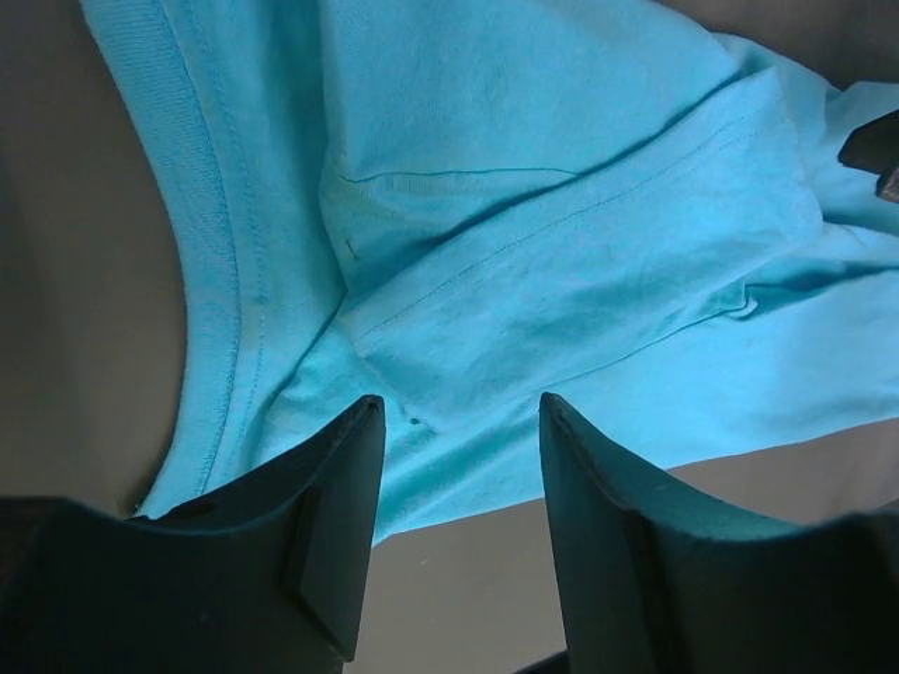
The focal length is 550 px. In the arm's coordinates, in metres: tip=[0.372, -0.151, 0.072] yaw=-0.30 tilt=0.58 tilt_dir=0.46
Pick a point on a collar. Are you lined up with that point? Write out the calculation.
Collar: at (225, 253)
Going straight down, the gripper lands at: (407, 342)
Error right in the picture ≈ -0.049 m
Error up in the picture ≈ 0.037 m
Picture right, in the arm's axes = (cos(yaw), sin(yaw)) = (cos(-0.30), sin(-0.30)) = (0.955, -0.296)
Picture up, in the arm's axes = (-sin(yaw), cos(yaw)) = (0.296, 0.955)
Move = error right × picture right + error up × picture up = -0.049 × (0.955, -0.296) + 0.037 × (0.296, 0.955) = (-0.036, 0.050) m
Target = tip + move = (0.372, -0.151) + (-0.036, 0.050) = (0.336, -0.101) m
Length of the move = √((-0.036)² + 0.050²) = 0.062 m
Lined up (within 0.02 m)? 0.062 ≥ 0.02, so no
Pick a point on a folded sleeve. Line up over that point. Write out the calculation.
Folded sleeve: at (590, 267)
Going straight down, the gripper lands at: (407, 342)
Error right in the picture ≈ 0.072 m
Error up in the picture ≈ 0.016 m
Picture right, in the arm's axes = (cos(yaw), sin(yaw)) = (cos(-0.30), sin(-0.30)) = (0.955, -0.296)
Picture up, in the arm's axes = (-sin(yaw), cos(yaw)) = (0.296, 0.955)
Move = error right × picture right + error up × picture up = 0.072 × (0.955, -0.296) + 0.016 × (0.296, 0.955) = (0.073, -0.006) m
Target = tip + move = (0.372, -0.151) + (0.073, -0.006) = (0.445, -0.157) m
Length of the move = √(0.073² + (-0.006)²) = 0.073 m
Lined up already (within 0.02 m)? 0.073 ≥ 0.02, so no
